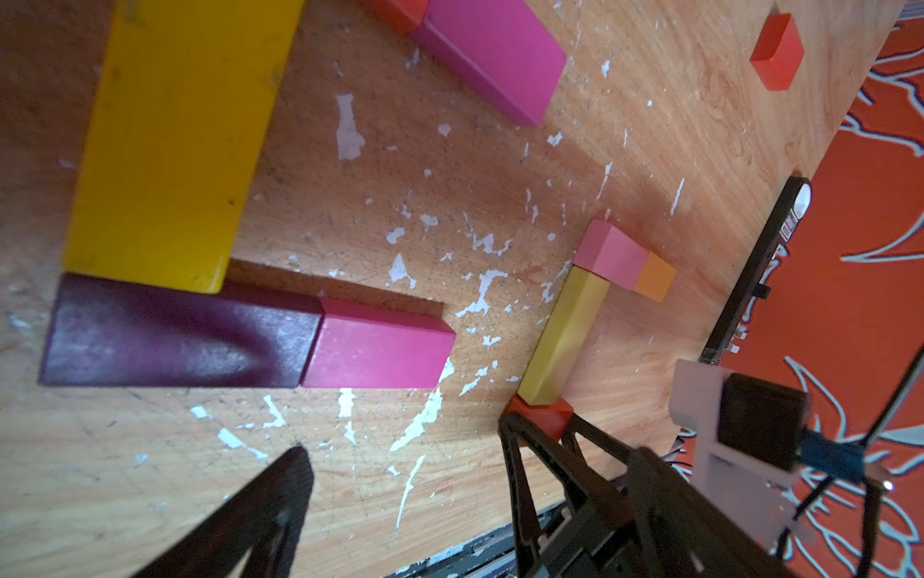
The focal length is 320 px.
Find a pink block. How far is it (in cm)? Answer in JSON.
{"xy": [489, 39], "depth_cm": 10.9}
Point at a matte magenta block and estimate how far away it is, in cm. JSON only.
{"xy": [611, 256], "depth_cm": 20.0}
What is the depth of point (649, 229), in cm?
24.8
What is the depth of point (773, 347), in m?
0.536
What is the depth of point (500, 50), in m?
0.113
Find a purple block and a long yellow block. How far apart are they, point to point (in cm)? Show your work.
Purple block: pixel (130, 334), depth ≈ 8.3 cm
Long yellow block: pixel (194, 67), depth ≈ 7.3 cm
Difference across the image ≈ 6.3 cm
Depth difference = 8.3 - 7.3 = 1.0 cm
Total distance = √(difference across the image² + depth difference²) = √(6.3² + 1.0²) = 6.4 cm
